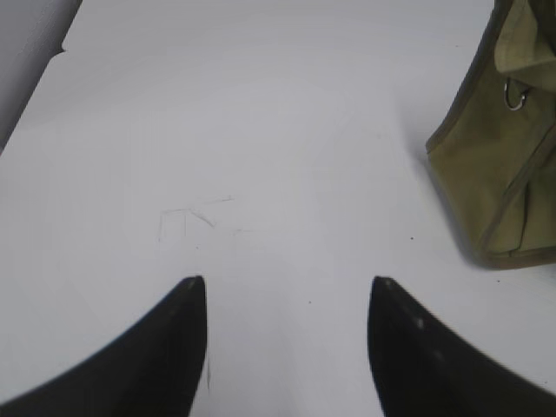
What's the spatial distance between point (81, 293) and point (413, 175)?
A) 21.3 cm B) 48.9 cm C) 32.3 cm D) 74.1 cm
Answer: C)
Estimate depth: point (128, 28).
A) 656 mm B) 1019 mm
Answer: A)
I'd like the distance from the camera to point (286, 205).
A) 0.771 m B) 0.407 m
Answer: B)
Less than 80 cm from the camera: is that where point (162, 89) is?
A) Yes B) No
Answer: A)
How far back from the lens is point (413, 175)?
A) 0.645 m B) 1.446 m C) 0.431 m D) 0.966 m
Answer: C)
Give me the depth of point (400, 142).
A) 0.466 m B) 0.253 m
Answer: A)
